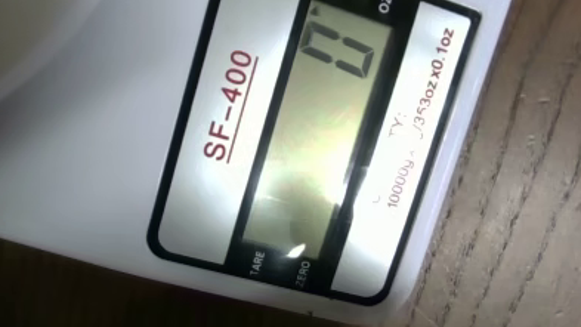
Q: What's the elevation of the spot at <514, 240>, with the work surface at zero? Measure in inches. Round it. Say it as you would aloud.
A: Zero inches.
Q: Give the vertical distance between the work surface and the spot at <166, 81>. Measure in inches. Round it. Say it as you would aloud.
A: One inch.
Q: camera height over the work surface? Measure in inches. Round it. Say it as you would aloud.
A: Five inches.
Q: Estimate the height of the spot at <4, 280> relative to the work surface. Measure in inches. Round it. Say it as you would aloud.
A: Zero inches.
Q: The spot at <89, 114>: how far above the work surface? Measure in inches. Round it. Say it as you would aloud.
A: One inch.
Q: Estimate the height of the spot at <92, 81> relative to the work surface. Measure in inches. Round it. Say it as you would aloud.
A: One inch.
